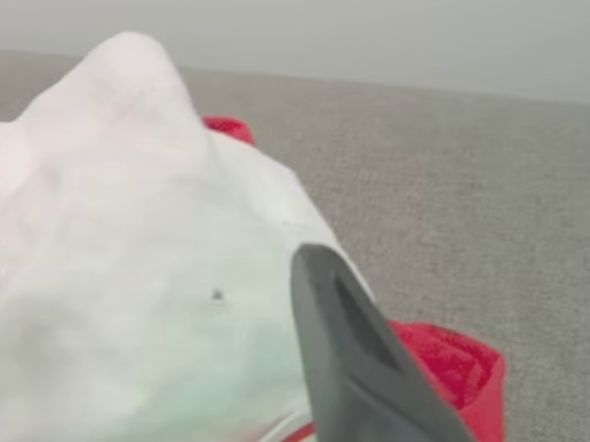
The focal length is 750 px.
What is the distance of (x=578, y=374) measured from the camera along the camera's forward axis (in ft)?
0.86

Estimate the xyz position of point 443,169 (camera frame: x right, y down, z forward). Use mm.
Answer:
(62, -23, 344)

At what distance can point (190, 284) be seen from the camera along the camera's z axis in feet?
0.43

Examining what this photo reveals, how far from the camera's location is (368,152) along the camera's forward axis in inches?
13.99

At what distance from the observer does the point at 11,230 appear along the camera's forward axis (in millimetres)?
134

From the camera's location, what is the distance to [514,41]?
1.860ft

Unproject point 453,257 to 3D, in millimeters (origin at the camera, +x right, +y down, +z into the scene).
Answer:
(56, 12, 299)

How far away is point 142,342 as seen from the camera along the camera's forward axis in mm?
126

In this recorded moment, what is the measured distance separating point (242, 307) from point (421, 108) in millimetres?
276

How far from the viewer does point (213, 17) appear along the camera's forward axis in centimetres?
59.4

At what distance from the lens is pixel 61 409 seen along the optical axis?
0.12 metres

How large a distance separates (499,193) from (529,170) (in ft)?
0.08

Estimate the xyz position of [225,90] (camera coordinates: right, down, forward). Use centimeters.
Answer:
(-3.6, -7.0, 40.6)

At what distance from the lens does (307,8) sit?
577mm

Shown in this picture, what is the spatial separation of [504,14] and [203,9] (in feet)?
0.72
